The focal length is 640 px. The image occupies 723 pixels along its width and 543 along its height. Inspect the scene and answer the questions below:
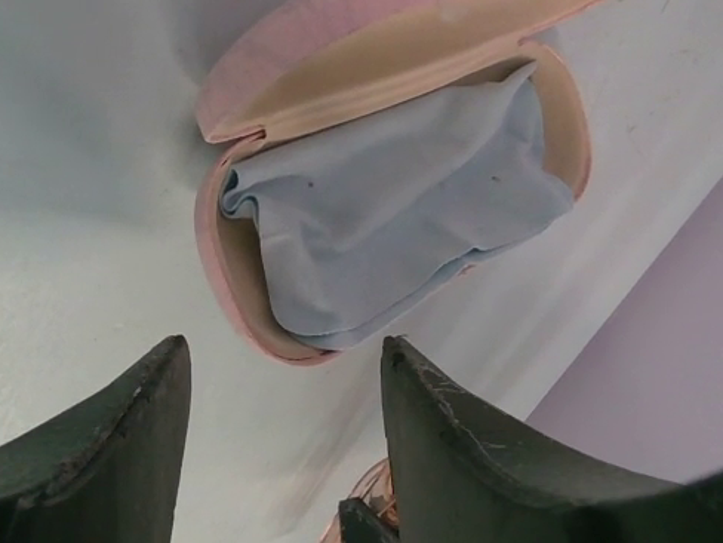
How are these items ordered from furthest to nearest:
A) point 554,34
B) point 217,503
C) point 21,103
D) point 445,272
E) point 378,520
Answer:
point 378,520
point 217,503
point 554,34
point 445,272
point 21,103

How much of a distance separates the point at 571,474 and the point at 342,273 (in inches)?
4.33

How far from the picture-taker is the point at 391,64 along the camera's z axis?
0.177m

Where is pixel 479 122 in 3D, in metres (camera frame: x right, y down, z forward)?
(0.038, -0.050, 0.219)

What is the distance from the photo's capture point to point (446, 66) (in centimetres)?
19.5

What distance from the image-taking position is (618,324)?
0.776 meters

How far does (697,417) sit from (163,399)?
749mm

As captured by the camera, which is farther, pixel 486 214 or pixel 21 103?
pixel 486 214

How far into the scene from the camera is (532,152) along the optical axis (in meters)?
0.233

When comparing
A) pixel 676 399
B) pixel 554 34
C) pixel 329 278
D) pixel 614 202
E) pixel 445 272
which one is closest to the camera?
pixel 329 278

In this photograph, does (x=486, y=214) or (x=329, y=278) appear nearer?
(x=329, y=278)

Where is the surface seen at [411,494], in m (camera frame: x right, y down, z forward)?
(0.008, 0.038, 0.109)

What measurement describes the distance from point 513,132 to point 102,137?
147mm

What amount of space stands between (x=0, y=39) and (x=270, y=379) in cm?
17.3

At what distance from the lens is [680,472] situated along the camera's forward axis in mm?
729

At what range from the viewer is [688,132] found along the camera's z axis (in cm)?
50.0

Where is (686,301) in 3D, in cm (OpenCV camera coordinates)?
(36.0, 3.4, 75.2)

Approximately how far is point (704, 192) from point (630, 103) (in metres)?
0.373

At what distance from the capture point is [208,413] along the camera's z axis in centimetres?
23.6

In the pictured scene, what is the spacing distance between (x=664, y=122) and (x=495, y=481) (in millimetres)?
429

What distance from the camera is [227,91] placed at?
118 mm

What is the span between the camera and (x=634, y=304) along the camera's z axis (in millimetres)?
772

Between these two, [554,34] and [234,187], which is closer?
[234,187]
